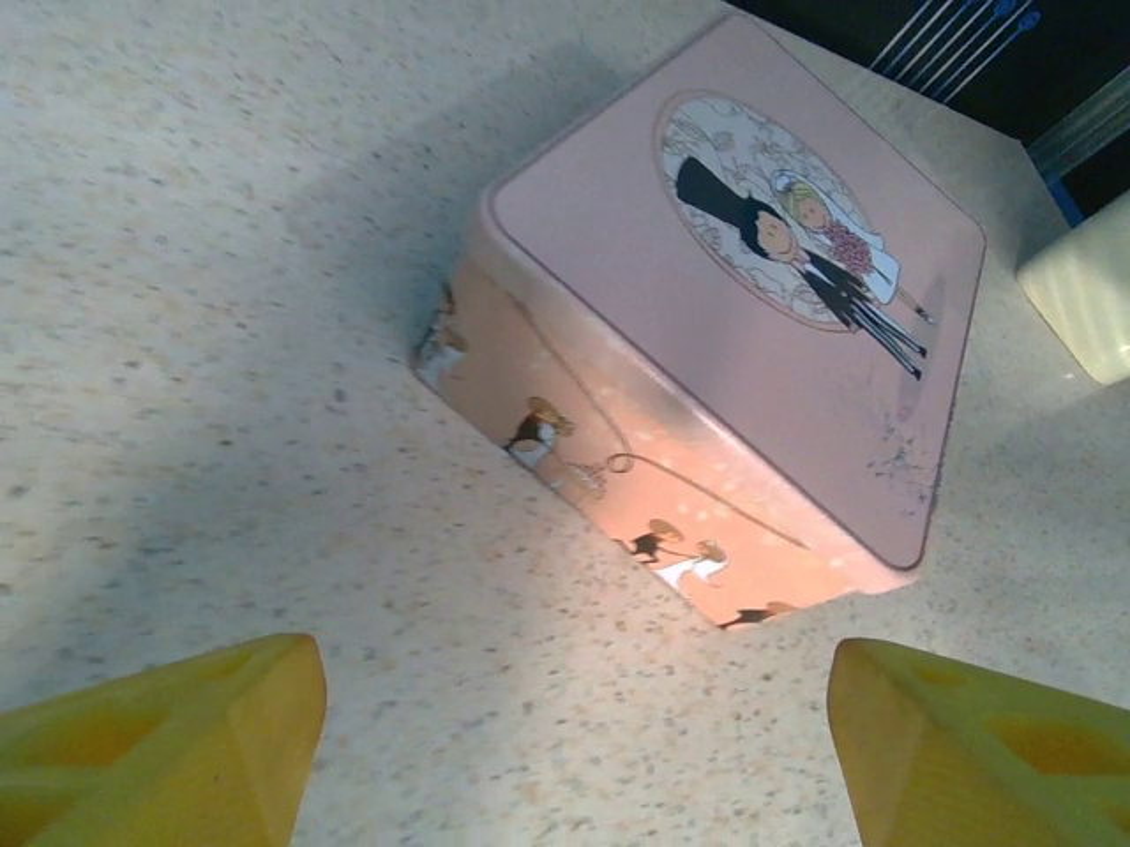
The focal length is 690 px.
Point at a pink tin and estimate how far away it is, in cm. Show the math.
Location: (708, 307)
Edges: (538, 154), (929, 511)
Apparent size = √((929 - 538)² + (511 - 154)²) = 529 px
Actual size ≈ 17.3 cm
Depth = focal length × actual size / apparent size = 690 × 17.3 / 529 = 22.6 cm
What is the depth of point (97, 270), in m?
0.226
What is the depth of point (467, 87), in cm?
35.5
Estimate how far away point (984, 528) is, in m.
0.382
